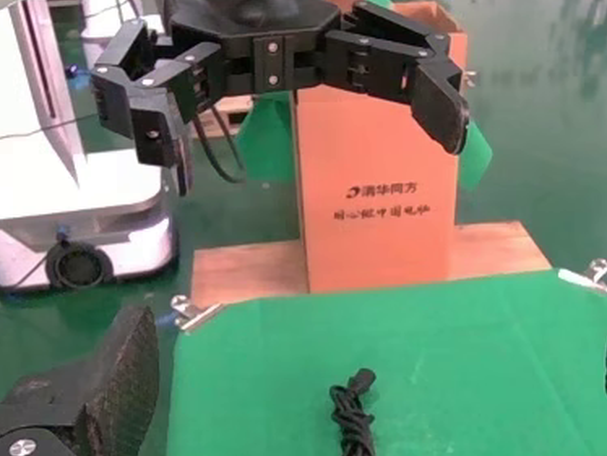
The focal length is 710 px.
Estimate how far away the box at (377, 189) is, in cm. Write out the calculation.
Real size ≈ 39.8 cm
Opposite edges: (299, 189), (455, 189)
Apparent size = 455 − 299 = 156 px
Depth = focal length × real size / apparent size = 710 × 39.8 / 156 = 181.1 cm
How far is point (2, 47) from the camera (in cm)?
184.0
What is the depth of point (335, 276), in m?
1.93
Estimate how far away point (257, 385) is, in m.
0.86
